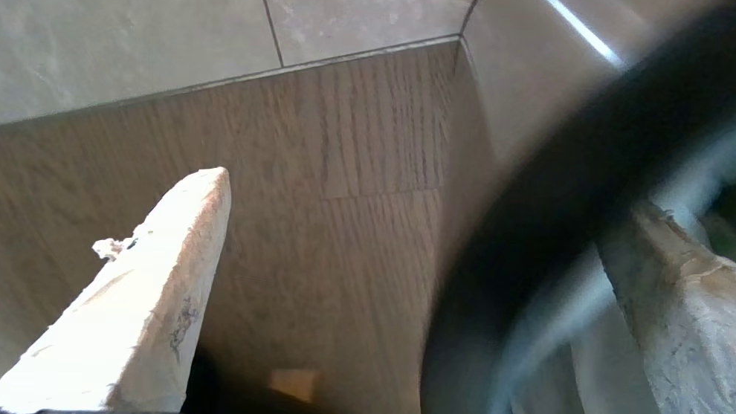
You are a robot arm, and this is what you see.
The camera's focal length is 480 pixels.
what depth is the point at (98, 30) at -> 46.7 cm
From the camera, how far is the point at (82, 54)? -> 48.2 cm
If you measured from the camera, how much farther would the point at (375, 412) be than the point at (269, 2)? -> 18.9 cm
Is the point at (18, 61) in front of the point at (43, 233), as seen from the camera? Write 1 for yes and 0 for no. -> 1
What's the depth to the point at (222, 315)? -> 58.7 cm
